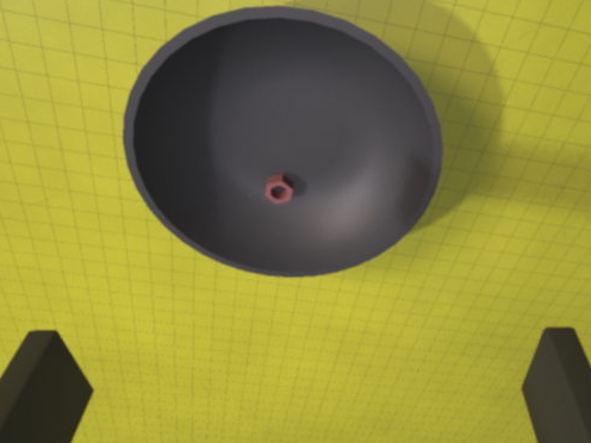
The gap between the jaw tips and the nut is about 101 mm.
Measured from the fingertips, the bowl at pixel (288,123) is 99 mm away.
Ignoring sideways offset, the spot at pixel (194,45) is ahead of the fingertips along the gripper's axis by 82 mm.
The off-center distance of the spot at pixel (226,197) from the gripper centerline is 37 mm to the left.
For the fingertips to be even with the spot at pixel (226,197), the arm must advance 93 mm.
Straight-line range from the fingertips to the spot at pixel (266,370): 194 mm.
